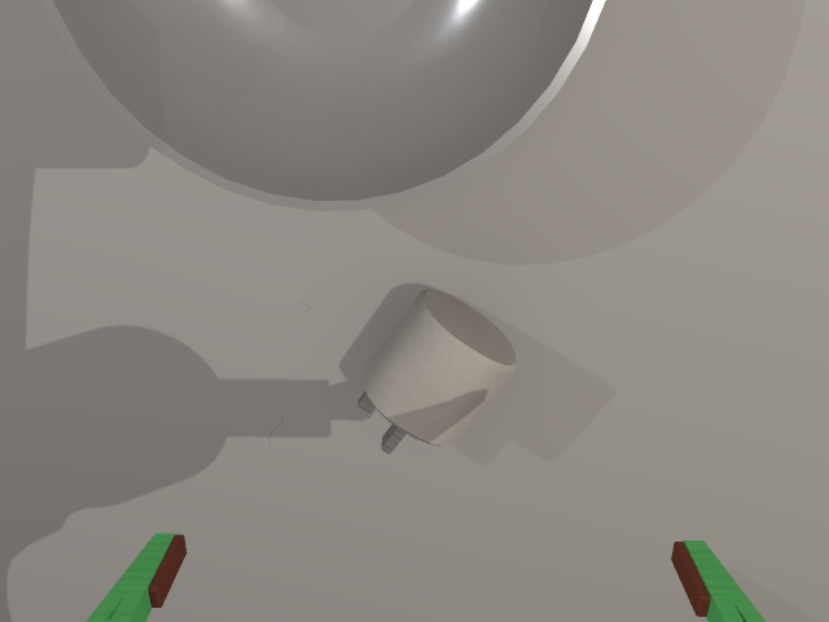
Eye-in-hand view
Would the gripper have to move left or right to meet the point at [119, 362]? Left, that's it.
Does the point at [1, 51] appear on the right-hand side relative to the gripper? no
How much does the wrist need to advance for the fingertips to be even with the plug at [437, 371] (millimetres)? 88 mm from the fingertips.
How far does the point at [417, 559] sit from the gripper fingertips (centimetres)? The point at [417, 559] is 17.8 cm away.
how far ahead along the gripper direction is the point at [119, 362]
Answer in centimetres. Close to 12.8 cm.
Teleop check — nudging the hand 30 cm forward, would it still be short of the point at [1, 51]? no
